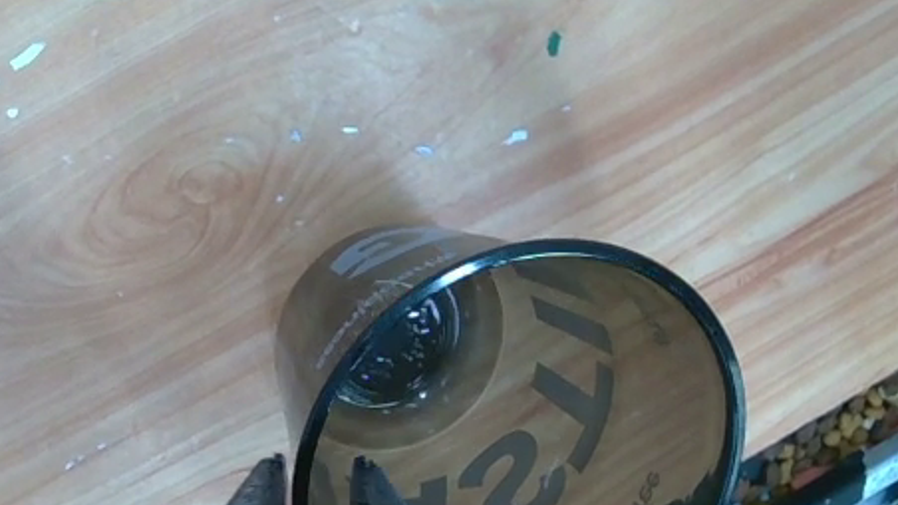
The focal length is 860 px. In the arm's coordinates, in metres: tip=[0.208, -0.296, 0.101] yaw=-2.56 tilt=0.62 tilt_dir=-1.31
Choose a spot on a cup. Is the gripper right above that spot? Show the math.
Cup: at (511, 366)
Where the gripper would land: (243, 345)
Gap right in the picture ~ 0.067 m
Gap up in the picture ~ -0.001 m
Picture right, in the arm's axes = (cos(yaw), sin(yaw)) = (cos(-2.56), sin(-2.56)) = (-0.836, -0.549)
Picture up, in the arm's axes = (-sin(yaw), cos(yaw)) = (0.549, -0.836)
Move = gap right * picture right + gap up * picture up = 0.067 * (-0.836, -0.549) + (-0.001) * (0.549, -0.836) = (-0.057, -0.036) m
New position = tip + move = (0.208, -0.296) + (-0.057, -0.036) = (0.151, -0.332) m
Length of the move = sqrt((-0.057)**2 + (-0.036)**2) = 0.067 m
Lined up (within 0.02 m)? 0.067 >= 0.02, so no
